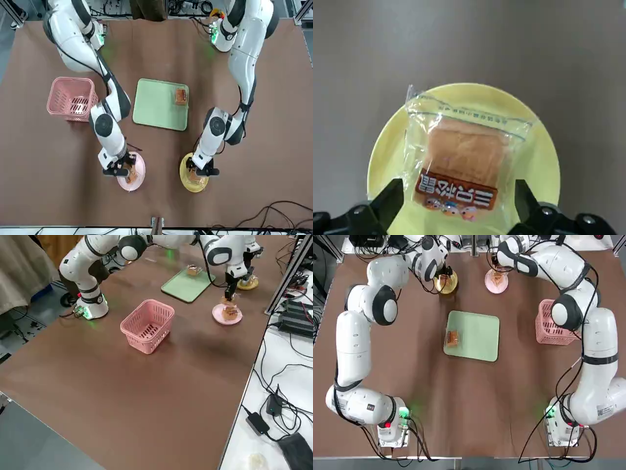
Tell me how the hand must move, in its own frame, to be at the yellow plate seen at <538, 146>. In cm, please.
You'd move 7.9 cm to the right, 1.7 cm up and 4.8 cm forward.
